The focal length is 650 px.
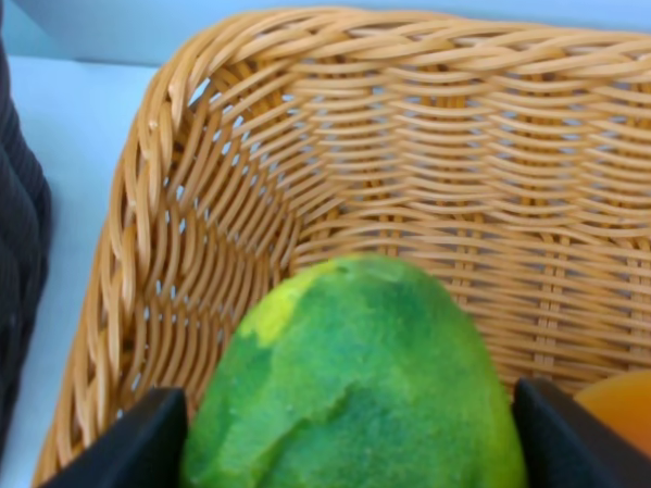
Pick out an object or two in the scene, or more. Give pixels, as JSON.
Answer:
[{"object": "green fruit", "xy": [355, 388]}]

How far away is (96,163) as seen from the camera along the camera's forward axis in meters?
0.36

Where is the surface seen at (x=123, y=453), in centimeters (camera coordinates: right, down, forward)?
(-3.1, 3.2, 10.0)

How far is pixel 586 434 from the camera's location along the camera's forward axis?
0.344 ft

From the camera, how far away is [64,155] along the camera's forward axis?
36.4 cm

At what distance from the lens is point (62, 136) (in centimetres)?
36.8

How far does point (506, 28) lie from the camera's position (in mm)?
219

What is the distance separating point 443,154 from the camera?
260mm

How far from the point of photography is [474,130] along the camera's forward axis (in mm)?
250

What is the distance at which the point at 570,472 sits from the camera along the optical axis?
0.343 feet
